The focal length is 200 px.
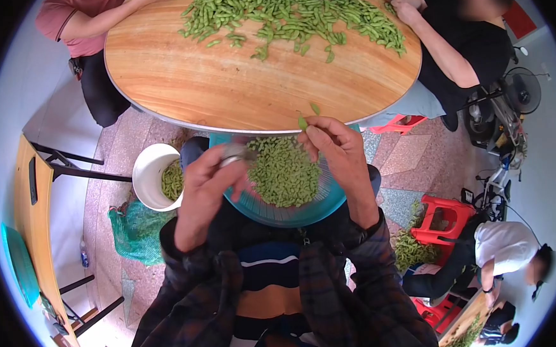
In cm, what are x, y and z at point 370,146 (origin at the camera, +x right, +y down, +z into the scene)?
(61.4, -17.6, 118.6)

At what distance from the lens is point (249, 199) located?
21.84 inches

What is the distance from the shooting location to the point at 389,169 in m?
1.20

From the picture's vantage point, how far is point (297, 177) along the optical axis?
0.59 m

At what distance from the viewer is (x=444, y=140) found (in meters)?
1.29

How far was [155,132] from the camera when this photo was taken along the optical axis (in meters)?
1.04

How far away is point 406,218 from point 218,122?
1.42 metres

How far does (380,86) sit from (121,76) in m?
0.65

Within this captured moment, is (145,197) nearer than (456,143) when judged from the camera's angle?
Yes

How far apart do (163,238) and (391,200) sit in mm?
1338

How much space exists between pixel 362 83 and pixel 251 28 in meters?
0.30

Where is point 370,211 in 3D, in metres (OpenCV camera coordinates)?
(0.151, 0.064, 0.293)

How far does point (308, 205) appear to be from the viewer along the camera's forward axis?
1.926 ft

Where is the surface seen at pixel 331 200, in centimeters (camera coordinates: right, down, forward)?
(16.2, 8.1, 57.1)

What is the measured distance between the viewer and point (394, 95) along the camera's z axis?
0.40 m

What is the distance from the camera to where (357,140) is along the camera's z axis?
262 mm

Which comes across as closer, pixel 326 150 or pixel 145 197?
pixel 326 150

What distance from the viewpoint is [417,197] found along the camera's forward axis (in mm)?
1215

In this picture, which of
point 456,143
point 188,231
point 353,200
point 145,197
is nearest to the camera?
point 188,231

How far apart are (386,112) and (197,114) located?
73.6 centimetres

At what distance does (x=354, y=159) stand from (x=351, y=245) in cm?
15.8

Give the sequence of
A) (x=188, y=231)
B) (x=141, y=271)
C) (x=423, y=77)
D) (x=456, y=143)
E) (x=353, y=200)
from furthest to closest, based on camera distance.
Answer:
(x=456, y=143) → (x=141, y=271) → (x=423, y=77) → (x=353, y=200) → (x=188, y=231)
